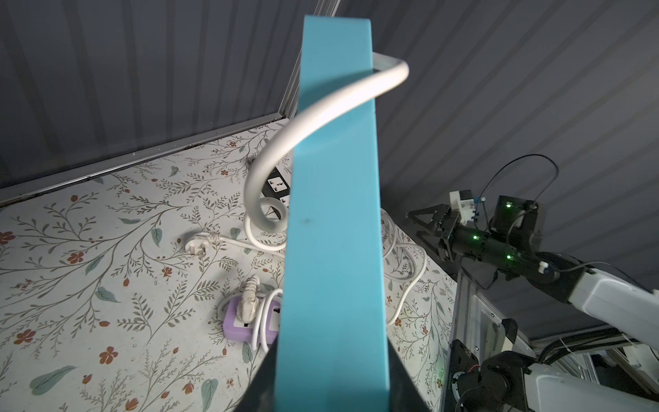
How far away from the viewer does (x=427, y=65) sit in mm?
527

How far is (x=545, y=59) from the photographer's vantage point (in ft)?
1.41

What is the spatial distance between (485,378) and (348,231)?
505mm

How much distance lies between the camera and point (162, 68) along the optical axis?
0.39 metres

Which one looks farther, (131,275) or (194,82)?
(194,82)

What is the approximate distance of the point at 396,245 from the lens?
640 mm

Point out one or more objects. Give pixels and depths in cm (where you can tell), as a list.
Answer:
- blue power strip (331,214): 7.8 cm
- black power strip (273,185)

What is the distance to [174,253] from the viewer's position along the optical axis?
1.216 feet

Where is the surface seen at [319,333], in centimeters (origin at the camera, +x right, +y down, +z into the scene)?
(-0.3, 3.5, 6.7)

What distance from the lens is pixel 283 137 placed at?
0.251 ft

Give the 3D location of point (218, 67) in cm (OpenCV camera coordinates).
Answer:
(-22.4, -26.3, 46.9)

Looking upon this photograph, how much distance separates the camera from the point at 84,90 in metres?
0.33

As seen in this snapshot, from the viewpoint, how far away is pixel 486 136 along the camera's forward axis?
52.4 cm

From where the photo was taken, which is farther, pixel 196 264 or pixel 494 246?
pixel 494 246

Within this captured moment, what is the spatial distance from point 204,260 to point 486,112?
631 millimetres

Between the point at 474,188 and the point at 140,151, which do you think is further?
the point at 474,188

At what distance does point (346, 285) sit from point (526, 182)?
0.64 m

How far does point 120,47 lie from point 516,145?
0.73 m
